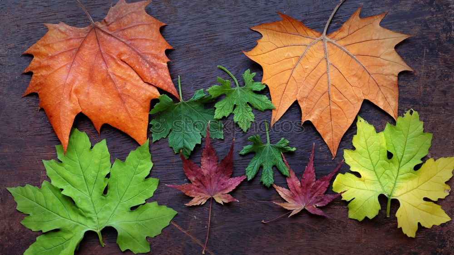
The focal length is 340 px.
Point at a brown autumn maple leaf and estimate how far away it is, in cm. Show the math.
Location: (209, 178)
Edges: (202, 252), (209, 122)
Size in the image = √((209 − 202)² + (252 − 122)²) = 130 px
Actual size ≈ 10.8 cm
Depth = focal length × actual size / size in the image = 340 × 10.8 / 130 = 28.2 cm
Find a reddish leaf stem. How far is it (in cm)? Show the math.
Location: (208, 226)
Edges: (204, 253), (212, 197)
Size in the image = √((212 − 204)² + (253 − 197)²) = 57 px
Actual size ≈ 4.8 cm
Depth = focal length × actual size / size in the image = 340 × 4.8 / 57 = 28.6 cm
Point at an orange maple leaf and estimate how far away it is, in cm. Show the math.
Location: (329, 71)
Edges: (243, 51), (411, 69)
Size in the image = √((411 − 243)² + (69 − 51)²) = 169 px
Actual size ≈ 14.2 cm
Depth = focal length × actual size / size in the image = 340 × 14.2 / 169 = 28.6 cm
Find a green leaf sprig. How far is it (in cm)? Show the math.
Location: (239, 99)
Edges: (210, 87), (274, 108)
Size in the image = √((274 − 210)² + (108 − 87)²) = 67 px
Actual size ≈ 5.7 cm
Depth = focal length × actual size / size in the image = 340 × 5.7 / 67 = 28.9 cm
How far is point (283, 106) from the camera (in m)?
0.284
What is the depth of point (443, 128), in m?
0.289
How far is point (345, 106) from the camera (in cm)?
28.2
